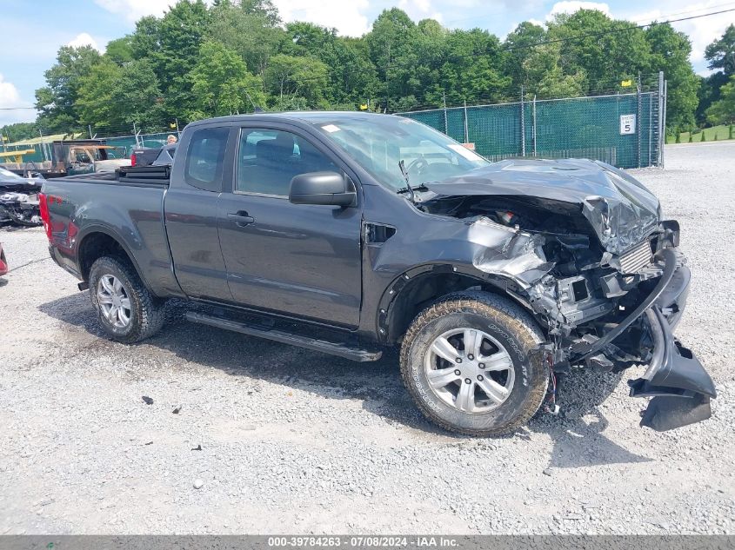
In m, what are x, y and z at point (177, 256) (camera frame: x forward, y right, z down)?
(5.21, -1.58, -0.15)

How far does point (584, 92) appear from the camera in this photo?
5653 centimetres

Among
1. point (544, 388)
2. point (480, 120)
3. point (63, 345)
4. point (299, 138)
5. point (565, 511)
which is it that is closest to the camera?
point (565, 511)

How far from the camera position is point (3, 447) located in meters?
4.09

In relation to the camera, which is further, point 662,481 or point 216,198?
point 216,198

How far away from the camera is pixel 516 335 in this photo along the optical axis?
3.57 metres

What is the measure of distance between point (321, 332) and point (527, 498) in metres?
2.14

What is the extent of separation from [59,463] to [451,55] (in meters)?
62.2

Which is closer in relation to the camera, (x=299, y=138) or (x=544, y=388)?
(x=544, y=388)

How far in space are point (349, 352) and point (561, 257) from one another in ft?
4.93

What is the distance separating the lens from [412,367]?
391 centimetres

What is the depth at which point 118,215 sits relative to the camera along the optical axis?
18.2 ft

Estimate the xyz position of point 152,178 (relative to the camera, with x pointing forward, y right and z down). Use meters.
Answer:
(5.93, -2.03, -0.91)

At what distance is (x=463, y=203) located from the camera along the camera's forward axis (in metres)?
3.94

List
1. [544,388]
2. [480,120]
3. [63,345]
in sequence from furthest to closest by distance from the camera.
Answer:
[480,120]
[63,345]
[544,388]

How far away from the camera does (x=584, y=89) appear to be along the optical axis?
2269 inches

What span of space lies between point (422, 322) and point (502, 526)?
4.29 feet

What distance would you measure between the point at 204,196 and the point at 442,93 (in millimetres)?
56293

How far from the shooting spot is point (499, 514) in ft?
10.1

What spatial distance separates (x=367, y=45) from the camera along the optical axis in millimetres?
78625

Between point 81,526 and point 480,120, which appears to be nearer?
point 81,526

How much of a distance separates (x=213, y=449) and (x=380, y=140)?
8.13ft

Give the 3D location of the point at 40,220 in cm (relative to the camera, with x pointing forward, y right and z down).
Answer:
(1435, -748, -125)
